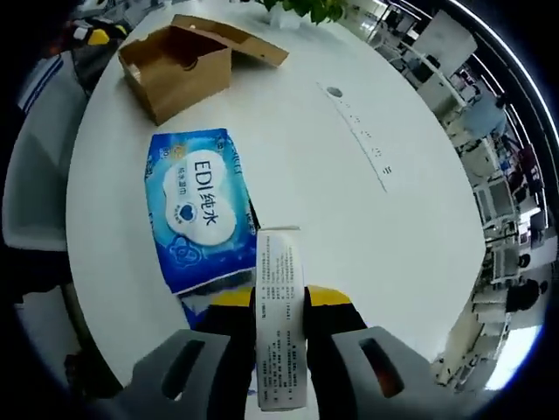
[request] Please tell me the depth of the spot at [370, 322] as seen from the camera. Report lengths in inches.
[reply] Depth: 8.6 inches.
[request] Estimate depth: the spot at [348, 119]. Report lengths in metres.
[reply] Approximately 0.325 metres.
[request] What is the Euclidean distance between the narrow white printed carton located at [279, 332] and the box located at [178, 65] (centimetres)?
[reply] Close to 31.0 centimetres.
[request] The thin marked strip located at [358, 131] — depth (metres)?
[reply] Somewhere near 0.320 metres.
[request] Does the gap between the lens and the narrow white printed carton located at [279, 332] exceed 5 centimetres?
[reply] yep
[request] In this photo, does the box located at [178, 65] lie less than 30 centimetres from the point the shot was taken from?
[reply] yep
